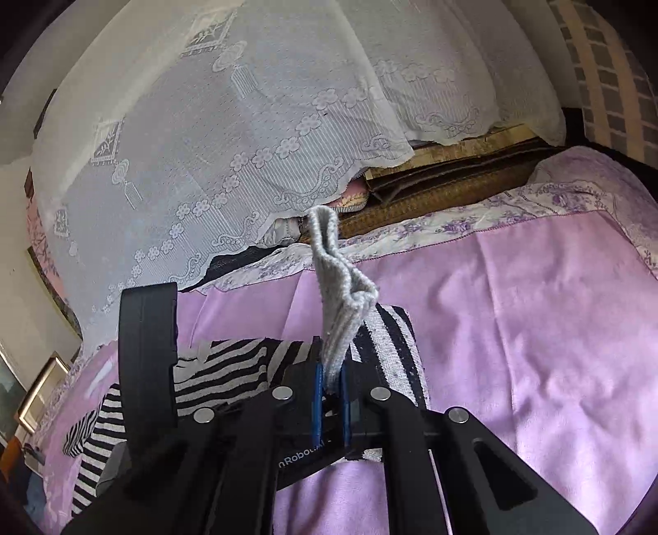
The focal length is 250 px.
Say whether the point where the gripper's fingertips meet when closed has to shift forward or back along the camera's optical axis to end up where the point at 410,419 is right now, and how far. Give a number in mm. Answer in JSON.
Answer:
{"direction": "back", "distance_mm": 65}

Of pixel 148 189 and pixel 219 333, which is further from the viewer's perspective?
pixel 148 189

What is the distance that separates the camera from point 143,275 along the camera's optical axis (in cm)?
65.0

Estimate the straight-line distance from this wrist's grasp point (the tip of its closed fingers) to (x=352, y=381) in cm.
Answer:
4.3

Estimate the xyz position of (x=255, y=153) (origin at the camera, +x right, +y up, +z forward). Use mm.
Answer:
(-160, 269, 477)

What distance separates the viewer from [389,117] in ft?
1.225

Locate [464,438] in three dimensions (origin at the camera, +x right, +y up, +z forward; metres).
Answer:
(0.037, -0.044, 0.053)

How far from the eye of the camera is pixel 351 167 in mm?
456

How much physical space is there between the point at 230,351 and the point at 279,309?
0.314 feet

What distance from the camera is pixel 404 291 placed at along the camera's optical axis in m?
0.276

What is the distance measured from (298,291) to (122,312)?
286mm

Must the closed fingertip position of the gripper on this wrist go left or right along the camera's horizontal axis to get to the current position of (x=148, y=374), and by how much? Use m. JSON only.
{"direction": "left", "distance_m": 0.070}

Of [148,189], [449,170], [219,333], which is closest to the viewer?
[219,333]

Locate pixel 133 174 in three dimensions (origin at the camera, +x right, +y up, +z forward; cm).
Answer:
(-56.0, 29.9, 51.3)

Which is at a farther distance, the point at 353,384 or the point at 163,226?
the point at 163,226

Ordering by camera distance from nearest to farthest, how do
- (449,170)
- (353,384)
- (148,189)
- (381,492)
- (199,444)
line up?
(199,444) → (353,384) → (381,492) → (449,170) → (148,189)

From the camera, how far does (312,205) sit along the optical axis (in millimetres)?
513

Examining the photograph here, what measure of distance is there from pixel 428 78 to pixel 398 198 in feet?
0.865

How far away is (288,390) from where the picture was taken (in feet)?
0.255

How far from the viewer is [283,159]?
0.469 m

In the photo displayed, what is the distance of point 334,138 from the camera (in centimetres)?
43.2

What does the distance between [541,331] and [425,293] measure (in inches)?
5.20

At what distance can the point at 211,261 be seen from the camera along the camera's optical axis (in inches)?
25.35

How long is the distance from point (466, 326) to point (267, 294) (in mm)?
300

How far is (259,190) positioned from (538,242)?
1.721 ft

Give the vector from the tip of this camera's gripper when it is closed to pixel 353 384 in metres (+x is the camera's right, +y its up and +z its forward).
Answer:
(0.007, -0.001, -0.044)

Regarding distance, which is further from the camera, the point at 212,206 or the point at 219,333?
the point at 212,206
